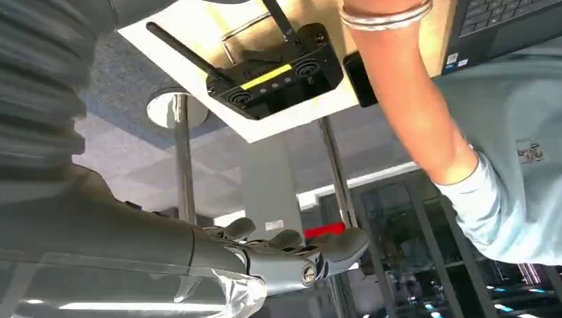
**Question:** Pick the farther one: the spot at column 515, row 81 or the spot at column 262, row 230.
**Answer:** spot at column 262, row 230

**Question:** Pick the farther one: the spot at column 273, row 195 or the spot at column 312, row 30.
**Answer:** spot at column 273, row 195

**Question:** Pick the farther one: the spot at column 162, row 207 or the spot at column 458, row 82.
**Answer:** spot at column 162, row 207

